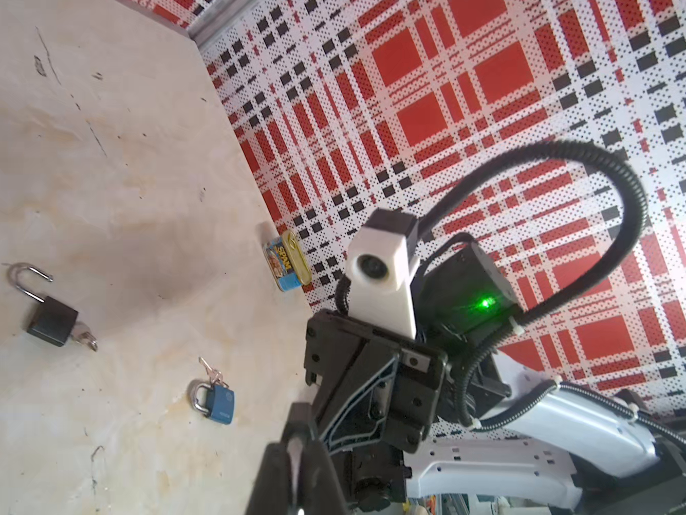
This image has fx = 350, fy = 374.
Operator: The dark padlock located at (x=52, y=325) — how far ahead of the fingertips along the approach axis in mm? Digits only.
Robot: 176
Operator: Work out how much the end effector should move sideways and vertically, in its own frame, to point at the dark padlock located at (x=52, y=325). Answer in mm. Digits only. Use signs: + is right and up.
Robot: (-196, -82)
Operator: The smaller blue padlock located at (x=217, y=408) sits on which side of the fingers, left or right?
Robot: left
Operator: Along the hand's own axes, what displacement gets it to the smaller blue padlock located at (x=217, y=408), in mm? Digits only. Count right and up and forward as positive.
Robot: (-86, -233, 232)
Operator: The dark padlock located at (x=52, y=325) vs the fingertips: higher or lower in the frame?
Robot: higher
